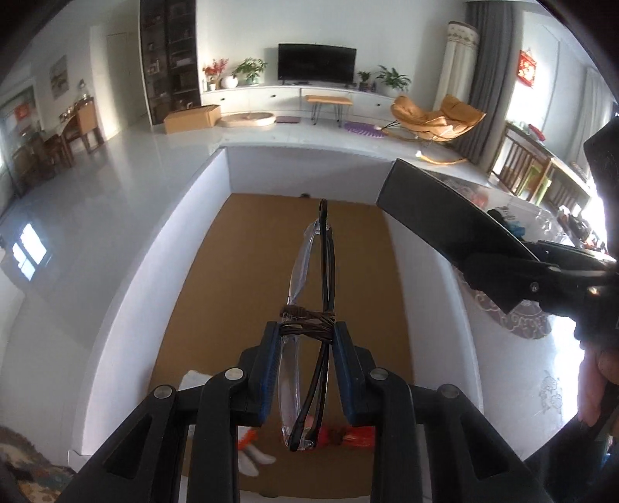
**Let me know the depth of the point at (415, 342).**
It's 24.7 cm away.

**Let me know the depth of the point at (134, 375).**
It's 17.9 cm away.

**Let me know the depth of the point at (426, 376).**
It's 20.6 cm away.

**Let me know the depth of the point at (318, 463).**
It's 17.4 cm away.

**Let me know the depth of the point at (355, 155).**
It's 34.3 cm away.

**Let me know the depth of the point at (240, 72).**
It's 196.5 cm away.

